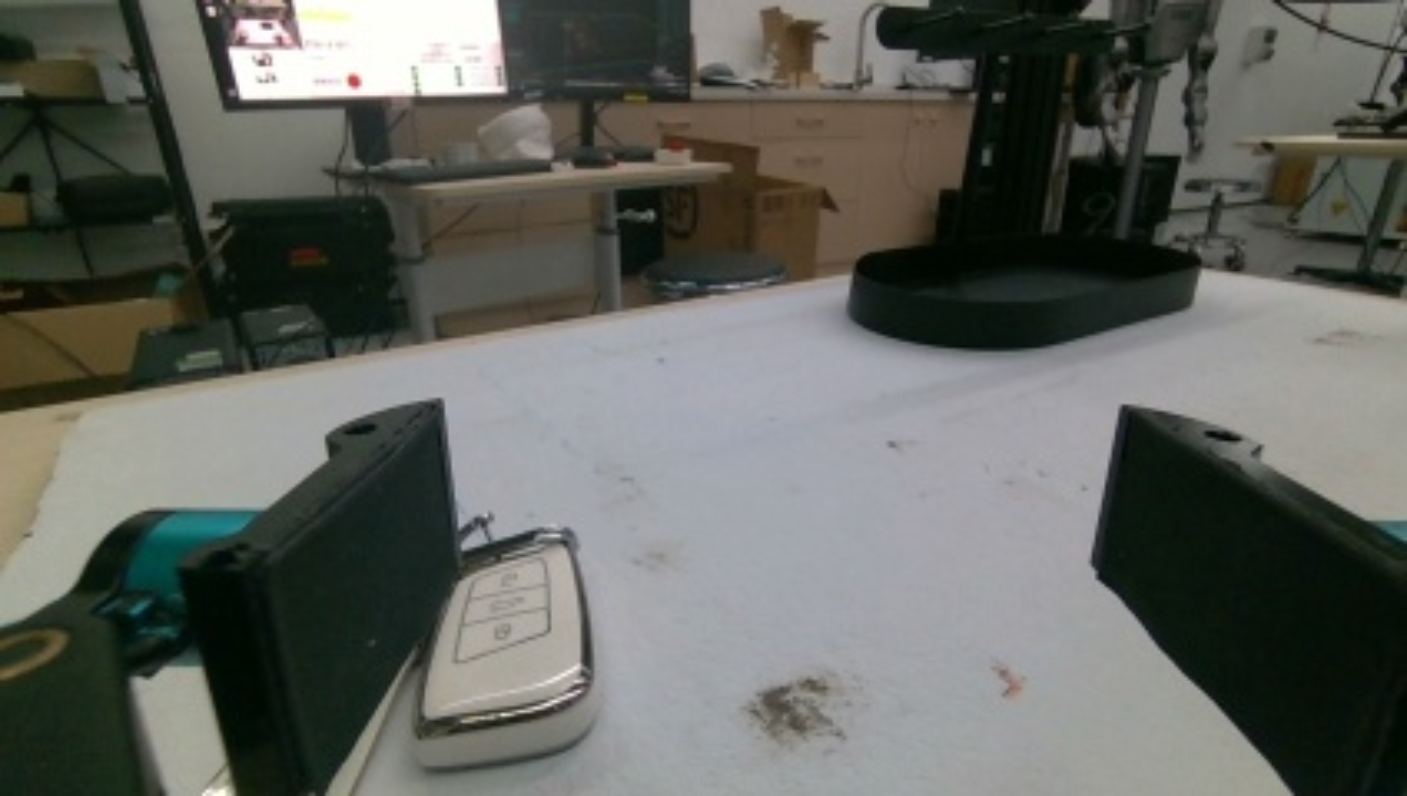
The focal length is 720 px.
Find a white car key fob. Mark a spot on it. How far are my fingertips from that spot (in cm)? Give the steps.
Where the fingertips would meet: at (765, 445), depth ~ 11.4 cm
White car key fob: at (509, 694), depth ~ 16.1 cm
Ahead = object depth - fingertip depth = 16.1 - 11.4 = 4.7 cm
Right of the fingertips ~ -5.3 cm
Down from the fingertips ~ 5.9 cm
Straight-line distance = sqrt(ahead**2 + right**2 + down**2) = sqrt(4.7**2 + (-5.3)**2 + 5.9**2) = 9.2 cm
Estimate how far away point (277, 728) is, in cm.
5.8
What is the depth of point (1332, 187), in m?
3.16
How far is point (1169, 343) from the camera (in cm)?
43.8
